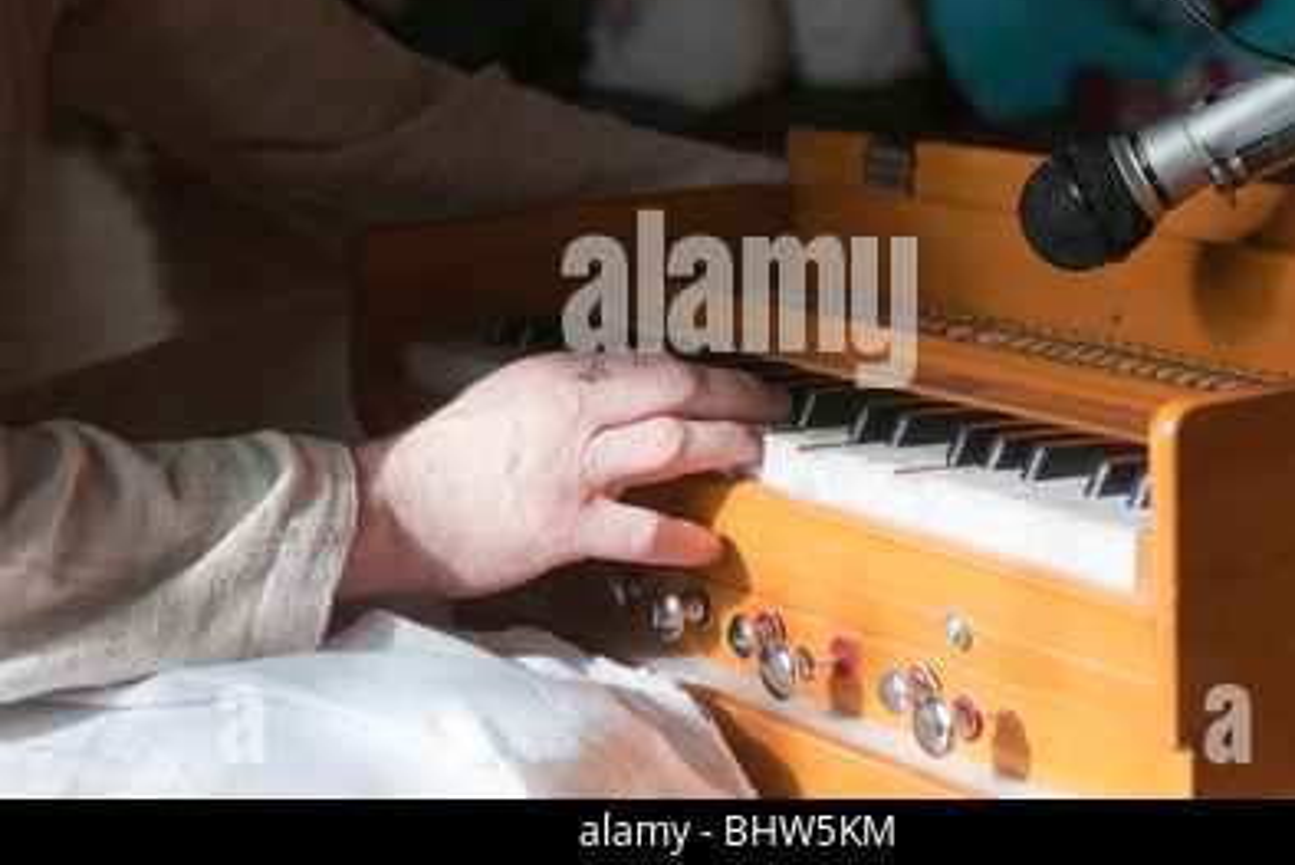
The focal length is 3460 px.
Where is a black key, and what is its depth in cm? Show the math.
Location: (1069, 458)
Edge pixels: (1023, 468), (1138, 448)
Apparent size = sqrt((1138 - 1023)**2 + (468 - 448)**2) = 117 px
Real size ~ 4.2 cm
Depth = focal length * real size / apparent size = 3460 * 4.2 / 117 = 124.2 cm
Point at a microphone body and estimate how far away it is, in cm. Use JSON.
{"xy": [1276, 113], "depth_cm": 131.4}
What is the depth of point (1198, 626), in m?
1.159
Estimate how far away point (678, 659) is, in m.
1.424
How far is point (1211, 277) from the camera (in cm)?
146.2
